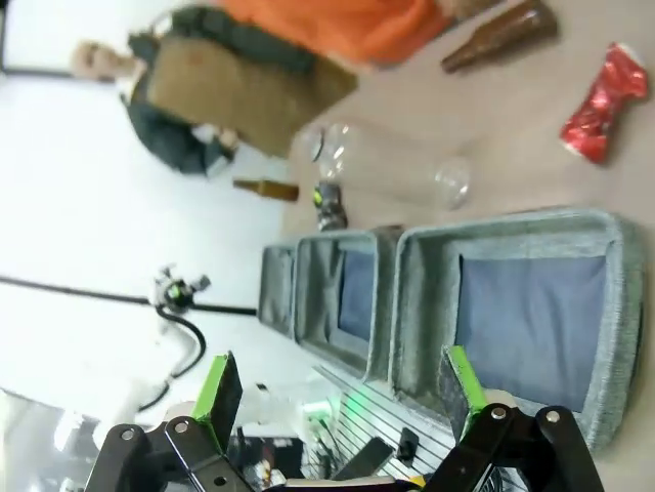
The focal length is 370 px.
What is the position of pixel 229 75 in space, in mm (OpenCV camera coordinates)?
(-346, -625, 1182)

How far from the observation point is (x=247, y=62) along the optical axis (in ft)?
3.937

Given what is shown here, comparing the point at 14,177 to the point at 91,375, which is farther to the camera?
the point at 91,375

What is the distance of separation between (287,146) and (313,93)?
8.53 inches

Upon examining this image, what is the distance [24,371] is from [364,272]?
174.2cm

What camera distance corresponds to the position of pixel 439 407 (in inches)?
16.31

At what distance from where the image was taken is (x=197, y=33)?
1.136 meters

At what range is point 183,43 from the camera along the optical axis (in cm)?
112.1

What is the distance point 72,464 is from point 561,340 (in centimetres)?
300.2

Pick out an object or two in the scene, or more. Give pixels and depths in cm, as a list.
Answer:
- red can (603, 103): 26.0 cm

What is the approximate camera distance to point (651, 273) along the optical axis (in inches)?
9.66

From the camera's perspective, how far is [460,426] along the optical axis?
0.104 metres

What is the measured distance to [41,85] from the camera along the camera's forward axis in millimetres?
1190

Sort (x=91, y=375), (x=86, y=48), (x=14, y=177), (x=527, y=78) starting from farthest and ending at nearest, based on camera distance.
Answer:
(x=91, y=375)
(x=14, y=177)
(x=86, y=48)
(x=527, y=78)

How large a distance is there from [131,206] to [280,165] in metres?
0.649

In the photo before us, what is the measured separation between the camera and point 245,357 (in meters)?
1.582

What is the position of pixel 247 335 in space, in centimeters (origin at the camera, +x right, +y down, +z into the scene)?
(-35.0, 35.5, 156.6)

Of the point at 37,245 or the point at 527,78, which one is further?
the point at 37,245
